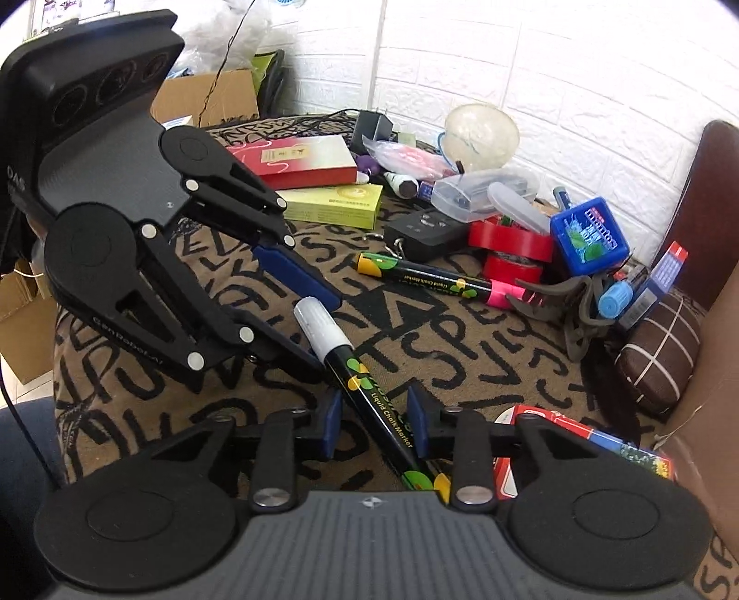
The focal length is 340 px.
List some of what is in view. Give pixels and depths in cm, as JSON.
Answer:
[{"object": "letter-patterned cloth", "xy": [485, 351], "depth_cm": 18.9}]

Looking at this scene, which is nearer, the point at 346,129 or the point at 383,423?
the point at 383,423

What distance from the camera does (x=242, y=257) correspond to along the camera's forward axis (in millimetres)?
225

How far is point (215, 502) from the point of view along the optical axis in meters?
0.05

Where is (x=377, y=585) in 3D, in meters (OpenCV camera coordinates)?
(0.000, 0.036, 0.036)

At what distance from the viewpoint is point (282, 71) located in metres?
0.72

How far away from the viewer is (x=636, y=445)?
0.14 m

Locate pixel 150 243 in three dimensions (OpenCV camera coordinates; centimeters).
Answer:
(-8.1, -2.6, 10.0)

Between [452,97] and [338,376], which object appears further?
[452,97]

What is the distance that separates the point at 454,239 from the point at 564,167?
29.9 cm

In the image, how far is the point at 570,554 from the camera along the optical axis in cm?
3.6

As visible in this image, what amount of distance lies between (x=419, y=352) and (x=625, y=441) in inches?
5.11

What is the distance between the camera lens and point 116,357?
146 millimetres

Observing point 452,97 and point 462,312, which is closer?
point 462,312

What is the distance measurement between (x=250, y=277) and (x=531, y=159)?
43.6 cm

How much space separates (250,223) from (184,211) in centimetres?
3.3

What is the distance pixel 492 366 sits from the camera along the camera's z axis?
0.595ft

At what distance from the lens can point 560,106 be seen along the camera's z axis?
1.177 feet
